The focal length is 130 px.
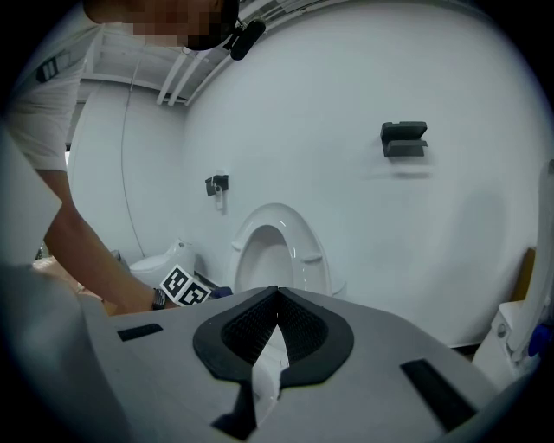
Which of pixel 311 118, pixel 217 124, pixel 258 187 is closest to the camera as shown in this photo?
pixel 311 118

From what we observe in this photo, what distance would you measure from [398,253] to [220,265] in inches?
48.27

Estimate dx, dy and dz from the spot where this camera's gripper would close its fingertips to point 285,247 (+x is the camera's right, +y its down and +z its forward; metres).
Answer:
(0.023, 0.012, 0.239)

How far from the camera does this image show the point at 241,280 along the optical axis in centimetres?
42.7

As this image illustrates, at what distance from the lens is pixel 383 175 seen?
1.342 feet

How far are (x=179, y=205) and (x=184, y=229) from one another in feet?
1.06

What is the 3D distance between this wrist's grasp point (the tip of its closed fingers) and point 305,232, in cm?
22.4

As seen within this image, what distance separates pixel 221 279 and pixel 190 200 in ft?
3.08

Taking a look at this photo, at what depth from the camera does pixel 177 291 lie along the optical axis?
204 mm

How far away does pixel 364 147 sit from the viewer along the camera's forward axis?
0.43 meters

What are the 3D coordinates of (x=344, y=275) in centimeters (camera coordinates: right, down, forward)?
(29.3, 23.6, 52.5)

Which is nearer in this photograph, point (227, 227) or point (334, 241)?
point (334, 241)

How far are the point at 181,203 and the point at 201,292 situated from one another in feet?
5.60

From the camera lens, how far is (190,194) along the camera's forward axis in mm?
1293

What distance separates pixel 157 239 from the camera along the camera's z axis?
48.58 inches

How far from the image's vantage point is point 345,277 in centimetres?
52.3

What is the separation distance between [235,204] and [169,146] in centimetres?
152.3

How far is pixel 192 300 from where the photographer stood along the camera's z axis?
8.77 inches

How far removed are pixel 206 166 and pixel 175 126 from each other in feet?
3.88

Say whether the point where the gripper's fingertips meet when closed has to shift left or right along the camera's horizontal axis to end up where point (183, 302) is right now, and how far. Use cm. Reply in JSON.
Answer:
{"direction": "left", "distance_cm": 18.6}

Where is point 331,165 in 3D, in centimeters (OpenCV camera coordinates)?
(22.4, -24.6, 51.7)

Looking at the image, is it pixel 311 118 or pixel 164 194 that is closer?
pixel 311 118

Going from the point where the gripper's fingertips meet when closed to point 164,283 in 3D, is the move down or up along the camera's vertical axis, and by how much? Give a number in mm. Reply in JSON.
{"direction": "down", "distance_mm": 77}

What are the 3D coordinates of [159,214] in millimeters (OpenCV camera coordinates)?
(-1440, -103, 1256)

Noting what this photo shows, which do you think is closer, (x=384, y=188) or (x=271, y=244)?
(x=271, y=244)

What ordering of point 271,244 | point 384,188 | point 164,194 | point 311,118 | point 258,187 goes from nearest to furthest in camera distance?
point 271,244 → point 384,188 → point 311,118 → point 258,187 → point 164,194

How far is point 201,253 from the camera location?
4.156ft
